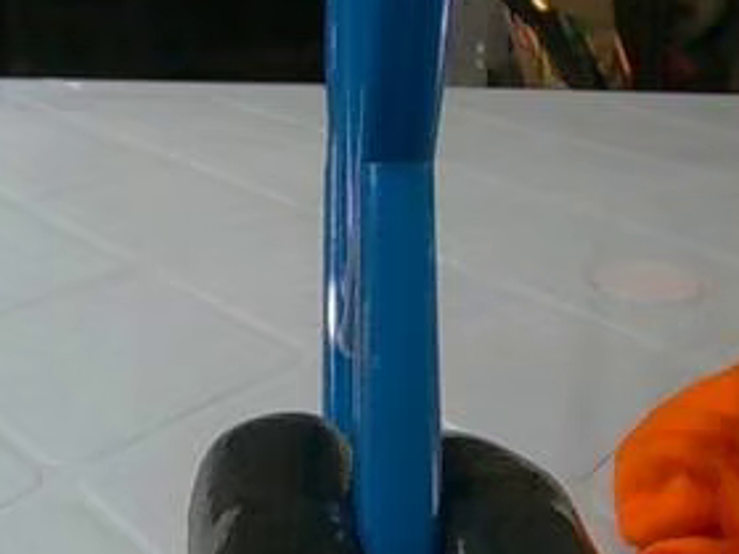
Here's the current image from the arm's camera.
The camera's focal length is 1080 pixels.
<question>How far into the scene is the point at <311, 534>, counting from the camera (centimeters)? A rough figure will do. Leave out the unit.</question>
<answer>7</answer>
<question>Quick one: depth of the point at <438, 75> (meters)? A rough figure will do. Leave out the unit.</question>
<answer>0.09</answer>
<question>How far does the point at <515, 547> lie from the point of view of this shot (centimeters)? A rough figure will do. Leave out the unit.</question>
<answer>7</answer>
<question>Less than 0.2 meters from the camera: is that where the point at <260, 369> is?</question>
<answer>nope</answer>
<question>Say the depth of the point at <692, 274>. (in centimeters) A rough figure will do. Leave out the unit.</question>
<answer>48</answer>
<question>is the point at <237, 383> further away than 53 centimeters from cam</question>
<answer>nope</answer>
